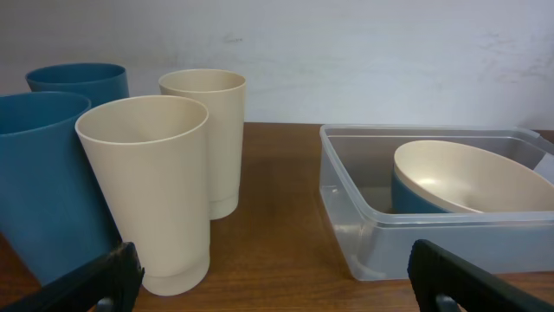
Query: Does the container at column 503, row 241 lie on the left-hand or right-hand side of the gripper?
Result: right
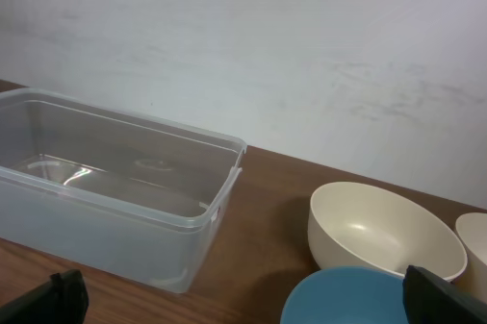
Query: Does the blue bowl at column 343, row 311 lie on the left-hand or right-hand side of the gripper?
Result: right
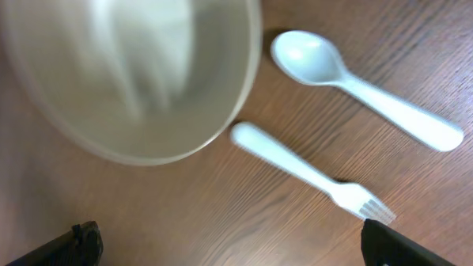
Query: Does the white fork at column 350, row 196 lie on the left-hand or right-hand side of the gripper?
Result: right
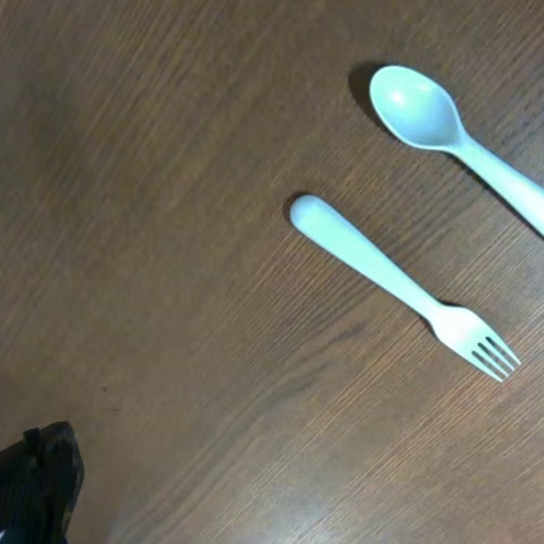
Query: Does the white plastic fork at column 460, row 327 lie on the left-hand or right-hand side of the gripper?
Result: right
